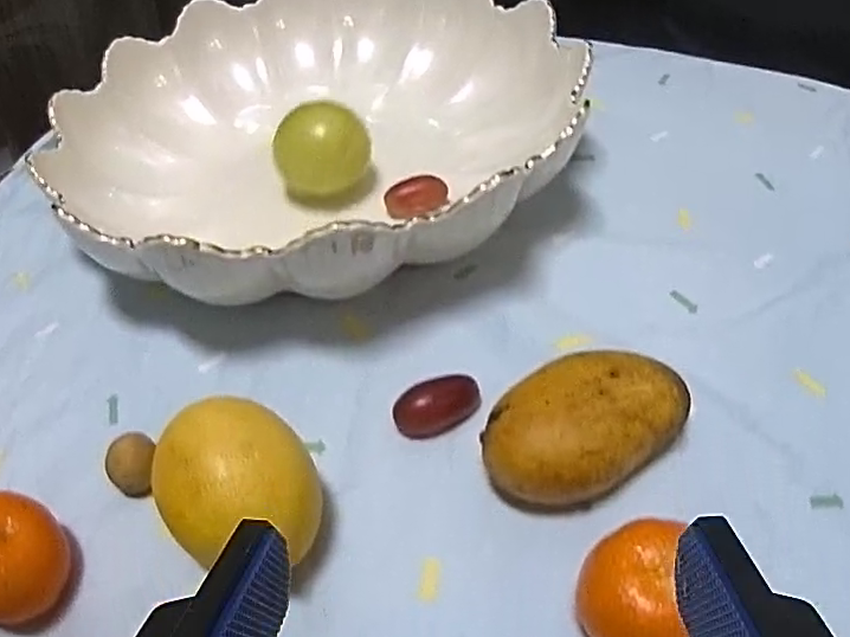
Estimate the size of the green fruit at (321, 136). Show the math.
Real size ≈ 4.9 cm
Opposite edges: (321, 101), (321, 198)
Size in pixels = 198 - 101 = 97 px
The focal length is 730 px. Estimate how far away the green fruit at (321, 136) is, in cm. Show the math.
Depth = focal length · real size / size in pixels = 730 · 4.9 / 97 = 36.9 cm
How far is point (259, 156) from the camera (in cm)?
39.2
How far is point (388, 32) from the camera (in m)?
0.427
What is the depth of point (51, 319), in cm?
31.2
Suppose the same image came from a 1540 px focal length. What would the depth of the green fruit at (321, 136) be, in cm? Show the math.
Depth = focal length · real size / size in pixels = 1540 · 4.9 / 97 = 77.8 cm
